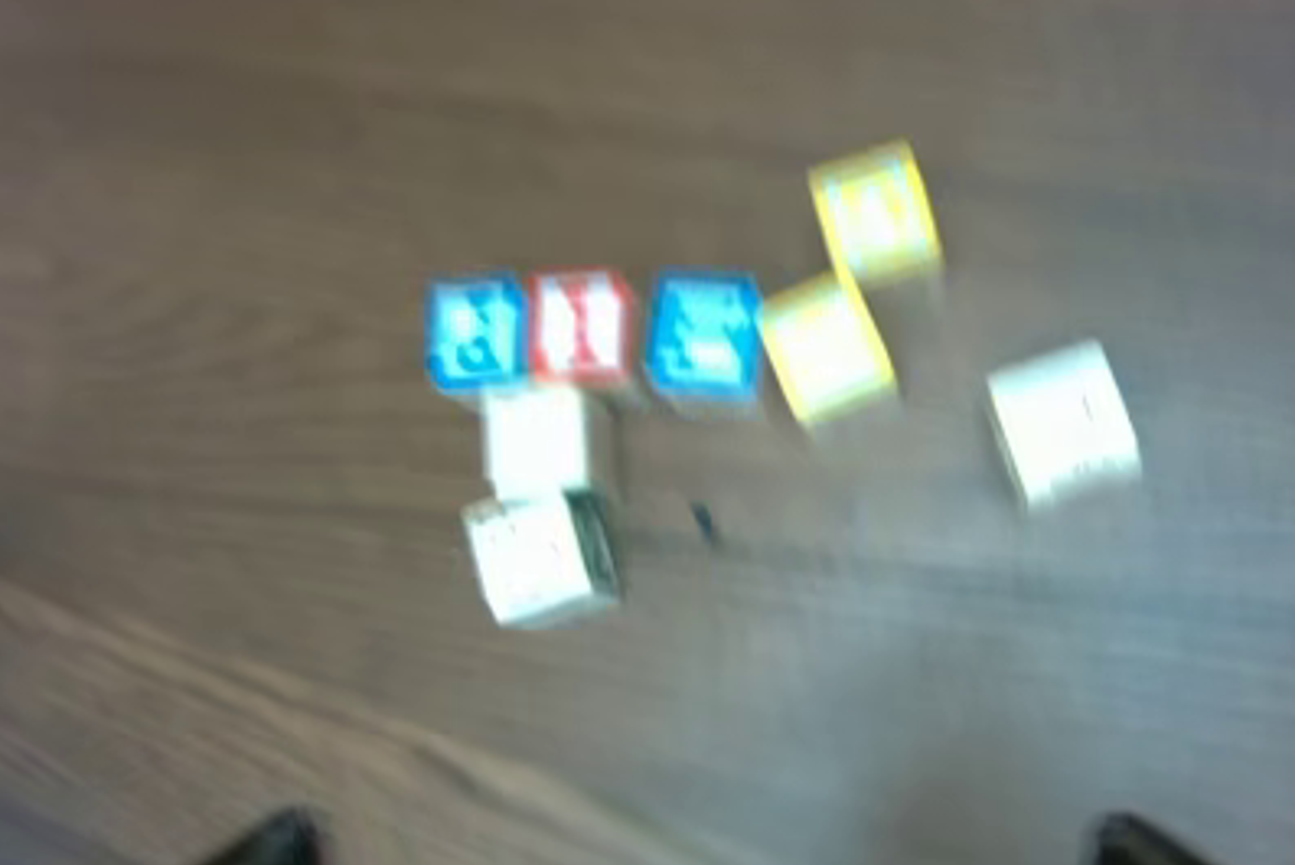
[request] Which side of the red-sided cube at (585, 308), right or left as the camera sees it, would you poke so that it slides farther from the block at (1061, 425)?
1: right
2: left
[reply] 1
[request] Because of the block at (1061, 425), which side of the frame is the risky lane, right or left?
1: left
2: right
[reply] 2
